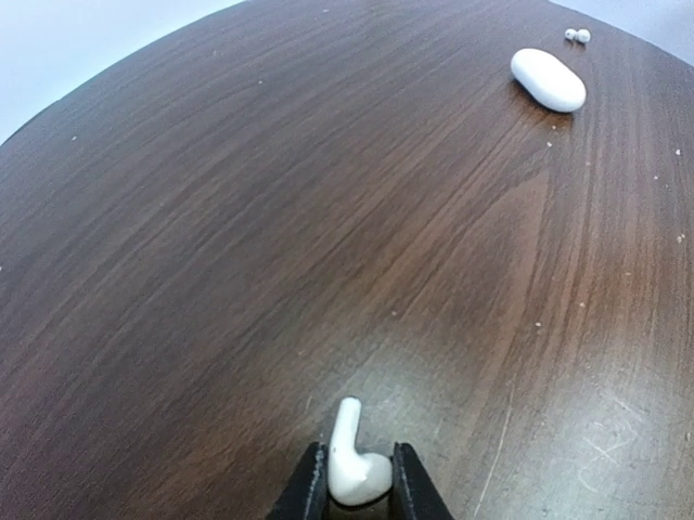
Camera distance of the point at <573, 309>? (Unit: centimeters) It's roughly 12.1 cm from the lens.
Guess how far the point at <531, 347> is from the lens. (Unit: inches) 4.5 in or so.
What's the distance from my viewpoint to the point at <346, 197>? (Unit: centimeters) Roughly 15.6 cm.
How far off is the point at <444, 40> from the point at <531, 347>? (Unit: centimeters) 27.2 cm
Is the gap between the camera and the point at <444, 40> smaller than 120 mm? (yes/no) no
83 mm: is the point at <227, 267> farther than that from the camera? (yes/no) yes
